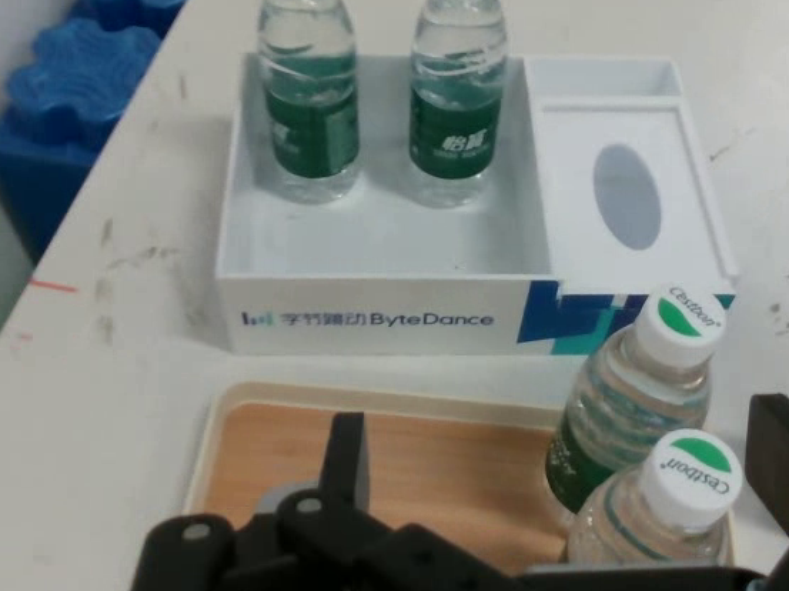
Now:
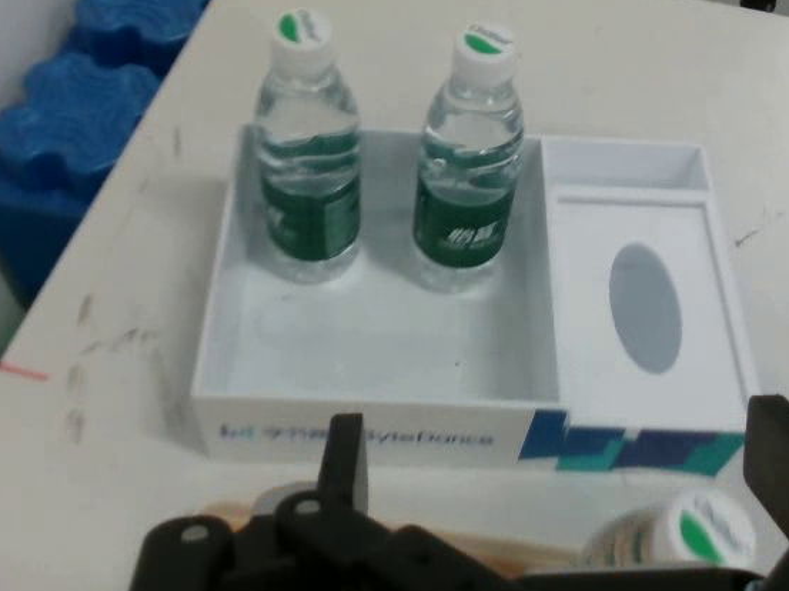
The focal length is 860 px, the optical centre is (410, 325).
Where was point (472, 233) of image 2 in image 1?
[464, 140]
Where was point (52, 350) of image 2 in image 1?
[77, 268]
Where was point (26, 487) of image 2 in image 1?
[61, 384]
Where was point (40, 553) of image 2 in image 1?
[78, 439]
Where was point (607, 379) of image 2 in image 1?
[594, 255]
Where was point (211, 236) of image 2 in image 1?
[220, 166]
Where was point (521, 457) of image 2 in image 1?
[520, 340]
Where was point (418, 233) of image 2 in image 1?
[414, 148]
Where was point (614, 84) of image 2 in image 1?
[589, 26]
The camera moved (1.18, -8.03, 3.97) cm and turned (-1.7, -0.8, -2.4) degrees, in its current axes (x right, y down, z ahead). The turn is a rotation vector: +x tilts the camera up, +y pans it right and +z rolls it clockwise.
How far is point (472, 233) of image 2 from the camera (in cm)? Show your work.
Same point in image 1: (464, 140)
Lens distortion: small
With the camera's turn undone = (464, 140) rotated by (1.7, 0.8, 2.4) degrees = (485, 116)
Disparity in y = 116 - 233 = -117 px
Pixels from centre = 116 - 325 = -209 px
Depth = (focal length * move down - pixels from centre * move ahead) / disparity = (860 * (-8.03) - (-209) * 3.97) / (-117) = (-6905.8 - (-829.73)) / (-117) = -6076.07 / (-117) = 51.9 cm
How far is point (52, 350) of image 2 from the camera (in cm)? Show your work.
Same point in image 1: (77, 268)
Lens distortion: small
With the camera's turn undone = (77, 268) rotated by (1.7, 0.8, 2.4) degrees = (93, 229)
Disparity in y = 229 - 350 = -121 px
Pixels from centre = 229 - 325 = -96 px
Depth = (focal length * move down - pixels from centre * move ahead) / disparity = (860 * (-8.03) - (-96) * 3.97) / (-121) = (-6905.8 - (-381.12)) / (-121) = -6524.68 / (-121) = 53.9 cm
